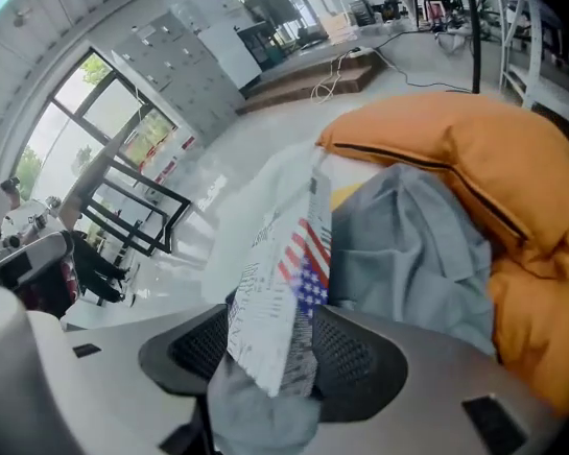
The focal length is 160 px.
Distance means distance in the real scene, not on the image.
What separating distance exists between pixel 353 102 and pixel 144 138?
9.793 feet

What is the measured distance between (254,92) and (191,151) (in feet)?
4.10

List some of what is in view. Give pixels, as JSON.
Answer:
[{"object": "grey cloth", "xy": [406, 245]}, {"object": "book", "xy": [281, 297]}]

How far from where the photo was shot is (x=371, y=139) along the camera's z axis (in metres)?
0.24

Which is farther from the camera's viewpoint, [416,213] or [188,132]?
[188,132]

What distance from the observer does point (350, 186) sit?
302mm

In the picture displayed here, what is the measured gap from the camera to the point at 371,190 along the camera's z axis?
0.788 ft

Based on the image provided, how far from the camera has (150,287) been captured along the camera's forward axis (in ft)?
2.90

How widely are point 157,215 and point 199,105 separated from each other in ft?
5.13

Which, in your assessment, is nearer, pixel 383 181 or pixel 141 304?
pixel 383 181

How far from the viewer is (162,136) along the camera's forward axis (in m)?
2.00

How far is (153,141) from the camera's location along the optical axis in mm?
1944

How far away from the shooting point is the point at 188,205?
3.958 ft

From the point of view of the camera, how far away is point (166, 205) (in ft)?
5.42

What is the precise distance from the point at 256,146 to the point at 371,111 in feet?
3.43

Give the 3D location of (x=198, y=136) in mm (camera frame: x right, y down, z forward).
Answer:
(-1154, -1269, 1804)

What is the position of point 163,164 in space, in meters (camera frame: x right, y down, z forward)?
(-1.576, -0.845, 1.649)

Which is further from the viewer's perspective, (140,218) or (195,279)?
(140,218)
